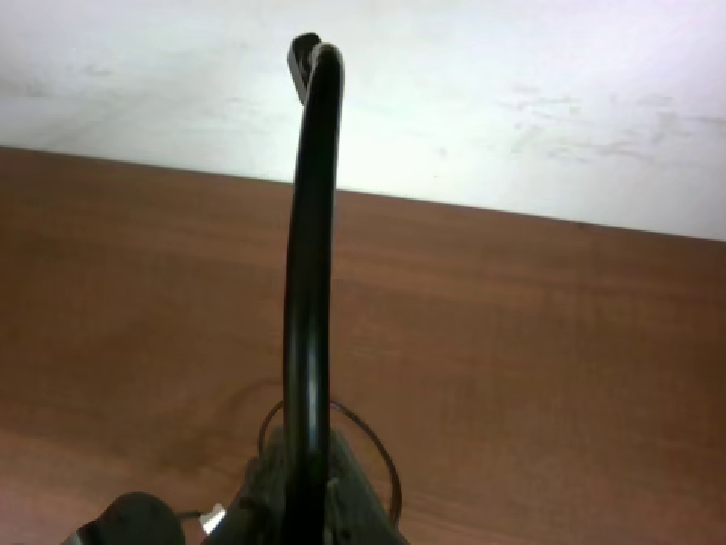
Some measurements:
Tell me the distance from the viewpoint to the spot at (508, 314). -> roughly 639 mm
Between the spot at (623, 341) and the spot at (424, 367), how far is it? -> roughly 244 mm
The spot at (360, 460) is how far from the camera? -> roughly 544 mm
Give me the depth of the spot at (424, 367). -> roughly 601 mm
